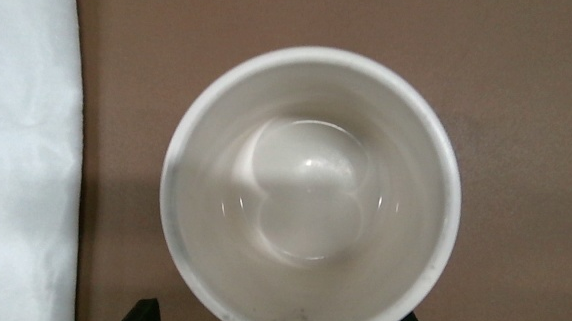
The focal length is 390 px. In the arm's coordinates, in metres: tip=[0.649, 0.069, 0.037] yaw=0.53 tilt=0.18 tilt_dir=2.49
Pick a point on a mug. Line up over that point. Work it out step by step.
Mug: pixel (310, 183)
Going straight down, the gripper lands at: (272, 305)
Offset right in the image ≈ 0.015 m
Offset up in the image ≈ 0.051 m
Image right, in the arm's axes = (cos(yaw), sin(yaw)) = (cos(0.53), sin(0.53)) = (0.863, 0.506)
Image up, in the arm's axes = (-sin(yaw), cos(yaw)) = (-0.506, 0.863)
Move = offset right × image right + offset up × image up = 0.015 × (0.863, 0.506) + 0.051 × (-0.506, 0.863) = (-0.013, 0.052) m
Target = tip + move = (0.649, 0.069) + (-0.013, 0.052) = (0.636, 0.121) m
Distance to move = √((-0.013)² + 0.052²) = 0.054 m
Already lined up (within 0.02 m)? 0.054 ≥ 0.02, so no
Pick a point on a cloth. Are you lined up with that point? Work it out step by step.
Cloth: pixel (28, 52)
Going straight down, the gripper lands at: (272, 305)
Offset right in the image ≈ -0.138 m
Offset up in the image ≈ 0.125 m
Image right, in the arm's axes = (cos(yaw), sin(yaw)) = (cos(0.53), sin(0.53)) = (0.863, 0.506)
Image up, in the arm's axes = (-sin(yaw), cos(yaw)) = (-0.506, 0.863)
Move = offset right × image right + offset up × image up = -0.138 × (0.863, 0.506) + 0.125 × (-0.506, 0.863) = (-0.182, 0.038) m
Target = tip + move = (0.649, 0.069) + (-0.182, 0.038) = (0.467, 0.107) m
Distance to move = √((-0.182)² + 0.038²) = 0.186 m
Lined up (within 0.02 m)? 0.186 ≥ 0.02, so no
